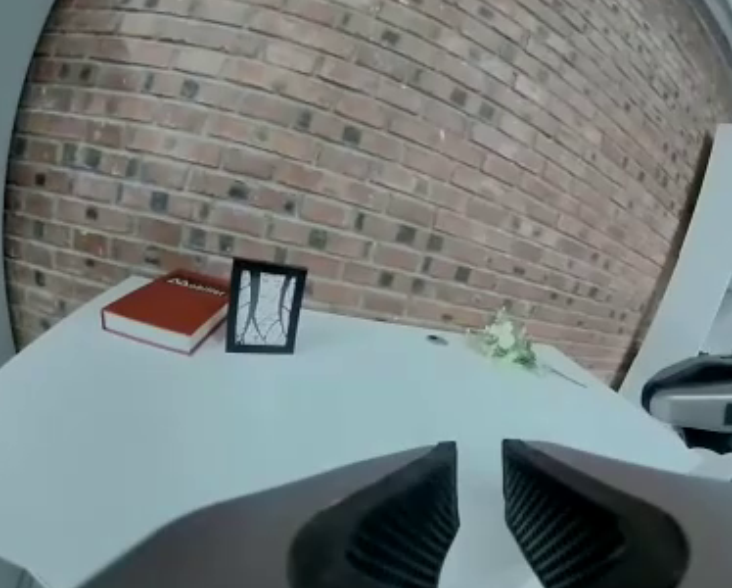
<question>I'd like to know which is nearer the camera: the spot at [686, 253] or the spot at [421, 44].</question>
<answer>In the depth comparison of the spot at [686, 253] and the spot at [421, 44], the closer one is the spot at [421, 44].</answer>
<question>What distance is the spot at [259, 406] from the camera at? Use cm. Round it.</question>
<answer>From where the picture was taken, the spot at [259, 406] is about 40 centimeters away.</answer>
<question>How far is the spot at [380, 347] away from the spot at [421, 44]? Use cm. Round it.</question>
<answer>The straight-line distance between the spot at [380, 347] and the spot at [421, 44] is 69 centimeters.</answer>
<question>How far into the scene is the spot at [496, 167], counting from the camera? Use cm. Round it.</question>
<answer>The camera sees the spot at [496, 167] at a depth of 66 centimeters.</answer>
